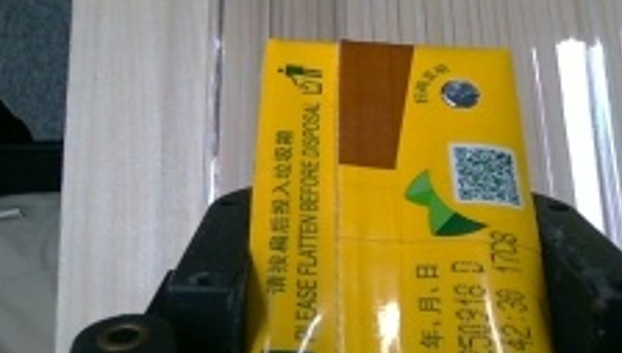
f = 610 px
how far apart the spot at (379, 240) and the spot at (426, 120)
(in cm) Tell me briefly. Going straight from the spot at (379, 240) to the spot at (426, 120) covers 1.9 cm.
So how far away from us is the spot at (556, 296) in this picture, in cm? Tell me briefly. The spot at (556, 296) has a depth from the camera of 6.8 cm.
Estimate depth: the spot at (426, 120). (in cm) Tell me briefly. The distance from the camera to the spot at (426, 120) is 8.0 cm.
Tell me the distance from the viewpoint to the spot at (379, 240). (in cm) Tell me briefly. The estimated depth of the spot at (379, 240) from the camera is 7.1 cm.
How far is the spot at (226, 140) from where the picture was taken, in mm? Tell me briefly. In camera coordinates, the spot at (226, 140) has a depth of 224 mm.
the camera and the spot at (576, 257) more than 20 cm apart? No.
